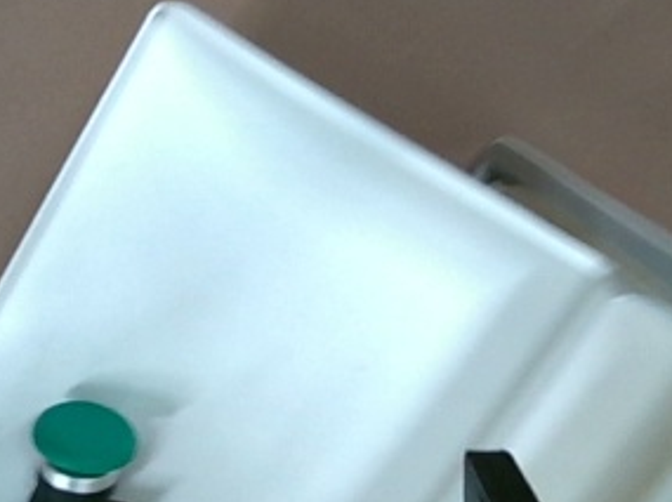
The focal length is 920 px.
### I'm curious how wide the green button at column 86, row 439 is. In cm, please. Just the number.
3.5

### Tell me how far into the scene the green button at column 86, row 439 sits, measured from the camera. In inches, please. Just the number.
12.6

